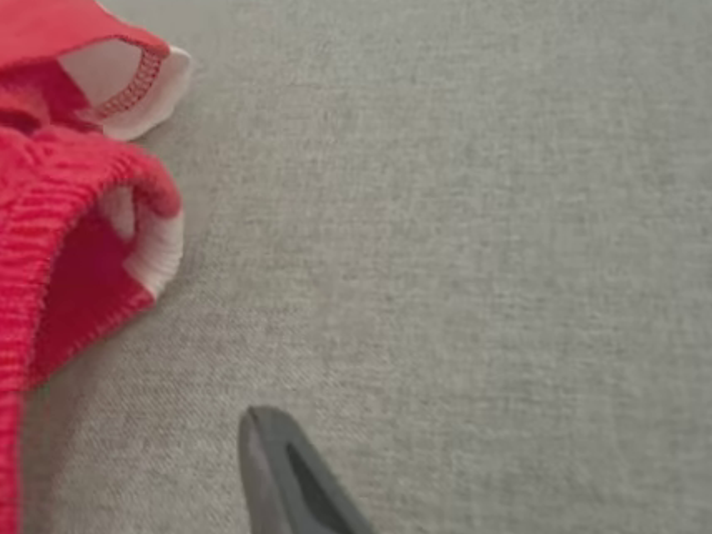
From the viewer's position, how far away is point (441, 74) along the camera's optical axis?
23.3 centimetres

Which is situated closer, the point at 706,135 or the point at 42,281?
the point at 42,281

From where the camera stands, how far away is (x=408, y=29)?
0.257m

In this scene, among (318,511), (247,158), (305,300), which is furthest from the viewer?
(247,158)

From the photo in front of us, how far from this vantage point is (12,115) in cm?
17.5

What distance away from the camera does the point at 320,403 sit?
0.154 m

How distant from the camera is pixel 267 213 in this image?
0.197 m

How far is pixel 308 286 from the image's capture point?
177 millimetres

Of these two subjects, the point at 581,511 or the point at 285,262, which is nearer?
the point at 581,511

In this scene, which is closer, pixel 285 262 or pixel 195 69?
pixel 285 262

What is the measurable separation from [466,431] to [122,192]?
87 millimetres

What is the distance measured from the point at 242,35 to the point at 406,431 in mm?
166

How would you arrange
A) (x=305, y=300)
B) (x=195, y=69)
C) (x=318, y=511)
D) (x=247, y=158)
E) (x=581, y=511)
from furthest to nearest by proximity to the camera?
(x=195, y=69) > (x=247, y=158) > (x=305, y=300) > (x=581, y=511) > (x=318, y=511)

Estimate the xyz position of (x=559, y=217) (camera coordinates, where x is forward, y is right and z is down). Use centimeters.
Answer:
(18.5, 3.9, -0.9)

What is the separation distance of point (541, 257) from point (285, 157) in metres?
0.069

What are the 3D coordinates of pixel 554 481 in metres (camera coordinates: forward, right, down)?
(0.140, 0.031, 0.034)

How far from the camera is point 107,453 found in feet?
0.491

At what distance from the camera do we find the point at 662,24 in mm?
238

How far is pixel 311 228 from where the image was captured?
0.626 feet

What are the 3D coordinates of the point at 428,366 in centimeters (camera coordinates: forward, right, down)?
(15.8, 1.3, 1.8)

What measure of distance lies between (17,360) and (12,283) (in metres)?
0.015

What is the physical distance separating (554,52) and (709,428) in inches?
4.65

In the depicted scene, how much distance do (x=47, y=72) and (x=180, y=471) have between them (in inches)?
4.20
